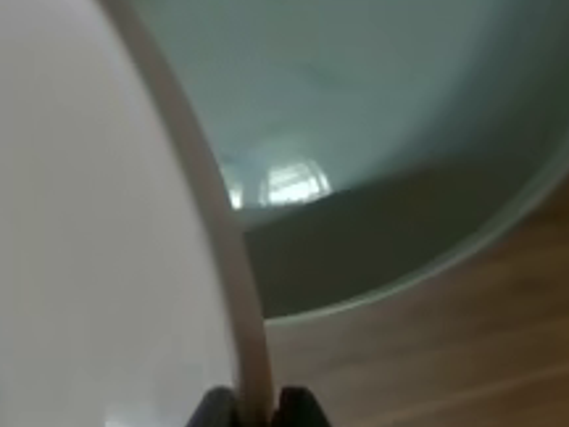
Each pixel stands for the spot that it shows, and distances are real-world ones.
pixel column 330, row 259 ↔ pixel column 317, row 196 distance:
2 cm
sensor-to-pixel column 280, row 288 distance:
22 cm
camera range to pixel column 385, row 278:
21 cm
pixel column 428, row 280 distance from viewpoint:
21 cm
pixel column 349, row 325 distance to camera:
23 cm
